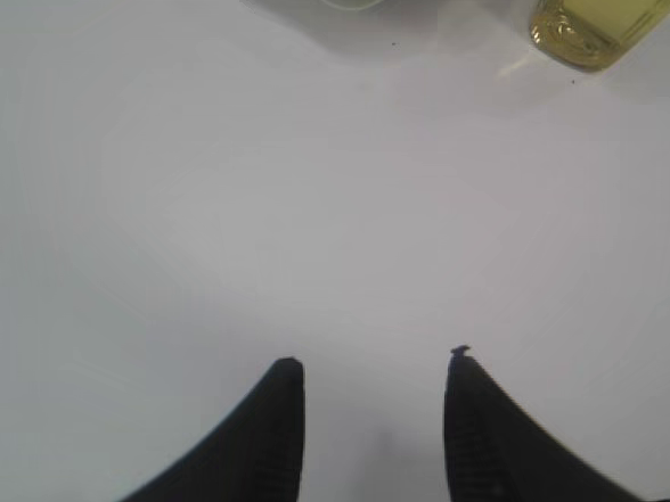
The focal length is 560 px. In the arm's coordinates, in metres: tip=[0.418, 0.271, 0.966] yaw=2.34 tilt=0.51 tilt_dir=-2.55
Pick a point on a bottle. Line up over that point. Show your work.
Bottle: pixel (586, 30)
Going straight down, the gripper lands at: (336, 352)
Offset right in the picture: about 0.144 m
Offset up in the picture: about 0.189 m
Picture right, in the arm's axes = (cos(yaw), sin(yaw)) = (cos(2.34), sin(2.34)) = (-0.696, 0.718)
Picture up, in the arm's axes = (-sin(yaw), cos(yaw)) = (-0.718, -0.696)
Move = offset right * picture right + offset up * picture up = 0.144 * (-0.696, 0.718) + 0.189 * (-0.718, -0.696) = (-0.236, -0.028) m
New position = tip + move = (0.418, 0.271) + (-0.236, -0.028) = (0.182, 0.243) m
Distance to move = sqrt((-0.236)^2 + (-0.028)^2) = 0.238 m
Lined up before moving (within 0.02 m)? 0.238 >= 0.02, so no
